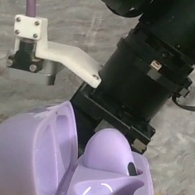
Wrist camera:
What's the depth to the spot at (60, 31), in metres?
0.609 metres.
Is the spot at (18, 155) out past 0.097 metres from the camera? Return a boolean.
False
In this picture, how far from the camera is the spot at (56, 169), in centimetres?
7.4 centimetres.
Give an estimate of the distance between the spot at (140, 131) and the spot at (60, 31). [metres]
0.418 metres.
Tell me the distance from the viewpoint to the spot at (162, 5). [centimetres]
22.5 centimetres.
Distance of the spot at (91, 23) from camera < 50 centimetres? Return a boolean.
False
